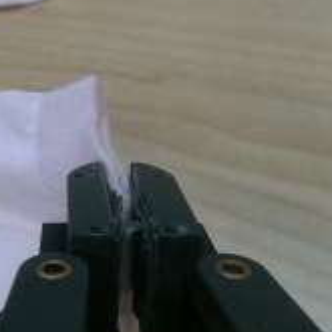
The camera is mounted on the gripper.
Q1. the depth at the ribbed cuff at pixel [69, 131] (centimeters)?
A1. 11.0 cm

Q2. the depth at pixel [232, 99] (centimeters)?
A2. 16.6 cm

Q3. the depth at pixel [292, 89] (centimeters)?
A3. 16.4 cm

